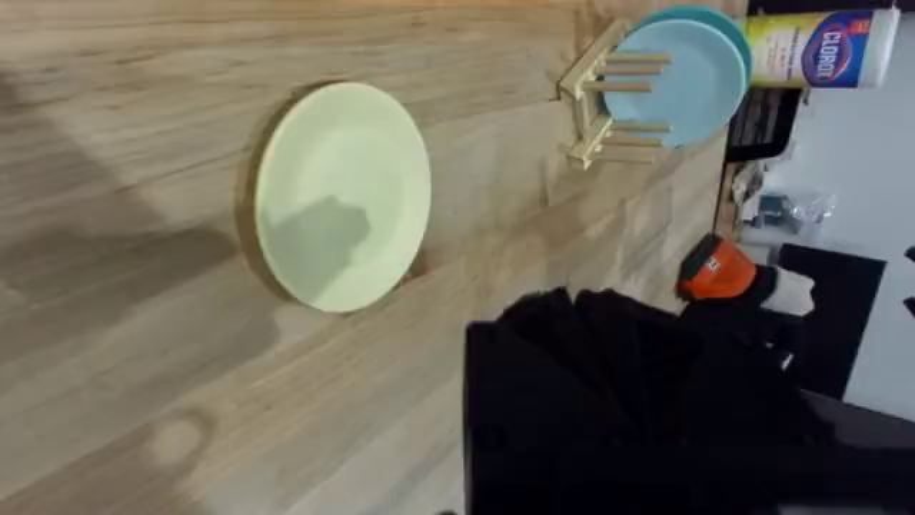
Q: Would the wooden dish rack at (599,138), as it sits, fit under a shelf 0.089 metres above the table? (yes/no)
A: Yes
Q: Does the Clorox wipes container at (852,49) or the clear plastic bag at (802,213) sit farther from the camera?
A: Ranking the Clorox wipes container at (852,49) and the clear plastic bag at (802,213) by depth, the farther comes out as the clear plastic bag.
